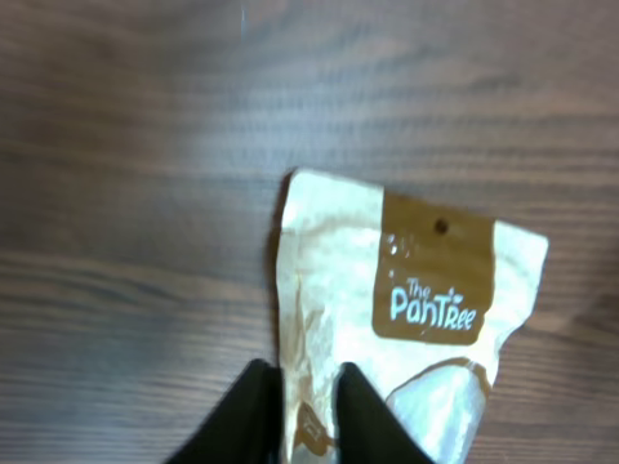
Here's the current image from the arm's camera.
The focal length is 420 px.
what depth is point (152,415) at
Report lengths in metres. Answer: 0.196 metres.
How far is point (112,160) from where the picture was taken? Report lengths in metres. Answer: 0.169 metres.
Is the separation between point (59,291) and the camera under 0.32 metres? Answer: Yes.
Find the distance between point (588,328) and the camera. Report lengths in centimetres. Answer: 25.8 centimetres.
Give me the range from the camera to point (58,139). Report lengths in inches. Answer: 6.4 inches.
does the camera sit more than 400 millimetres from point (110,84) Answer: No.
